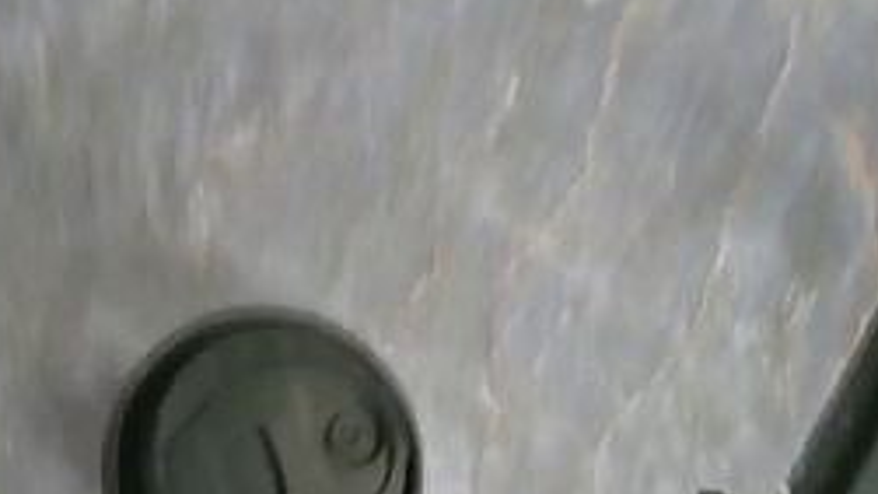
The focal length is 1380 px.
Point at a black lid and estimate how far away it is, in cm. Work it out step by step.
Location: (260, 478)
Opposite edges: (106, 467), (418, 467)
Apparent size = 418 − 106 = 312 px
Physical size ≈ 8.4 cm
Depth = focal length × physical size ÷ apparent size = 1380 × 8.4 ÷ 312 = 37.2 cm
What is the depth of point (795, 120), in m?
0.573
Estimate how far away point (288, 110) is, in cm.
50.2
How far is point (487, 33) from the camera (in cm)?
53.3
